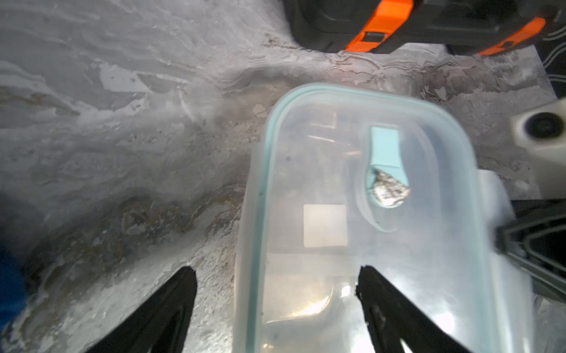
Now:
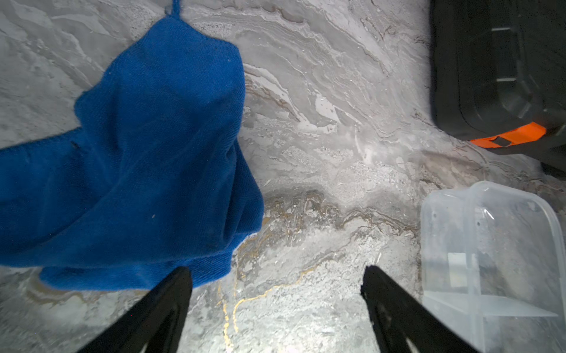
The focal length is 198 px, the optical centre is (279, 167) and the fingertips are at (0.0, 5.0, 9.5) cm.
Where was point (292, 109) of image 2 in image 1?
[60, 101]
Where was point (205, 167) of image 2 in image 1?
out of view
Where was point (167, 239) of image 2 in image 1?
out of view
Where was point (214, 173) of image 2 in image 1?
out of view
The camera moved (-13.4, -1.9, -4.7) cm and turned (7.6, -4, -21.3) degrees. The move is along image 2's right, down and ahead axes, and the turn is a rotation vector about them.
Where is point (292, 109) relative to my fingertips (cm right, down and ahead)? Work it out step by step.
In image 1: (60, 101)
Lens distortion: small
Corrected for the turn = (60, 101) rotated by (-7.6, 4, 21.3) degrees = (128, 69)
Disparity in x = 128 - 292 = -164 px
Pixels from centre = 128 - 279 = -151 px
Depth = (focal length * move right - pixels from centre * move ahead) / disparity = (198 * (-13.4) - (-151) * (-4.7)) / (-164) = (-2653.2 - 709.7) / (-164) = -3362.9 / (-164) = 20.5 cm
Right of the camera ≈ 1.4 cm
Down from the camera ≈ -5.6 cm
From the fingertips = (right, down, depth) - fingertips = (1.4, -5.6, 20.5) - (0.0, 5.0, 9.5) = (1.4, -10.6, 11.0) cm
If I closed now, would that point be between the fingertips? no
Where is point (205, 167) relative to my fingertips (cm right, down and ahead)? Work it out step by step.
In image 1: out of view, so can't triangulate
Depth ≈ 15.4 cm
Right of the camera = (x - centre x) * depth / focal length = (205 - 279) * 15.4 / 198 = -5.8 cm
Down from the camera = (y - centre y) * depth / focal length = (167 - 167) * 15.4 / 198 = 0.0 cm
From the fingertips = (right, down, depth) - fingertips = (-5.8, 0.0, 15.4) - (0.0, 5.0, 9.5) = (-5.8, -5.0, 5.9) cm
If I closed now, would that point be between the fingertips? no
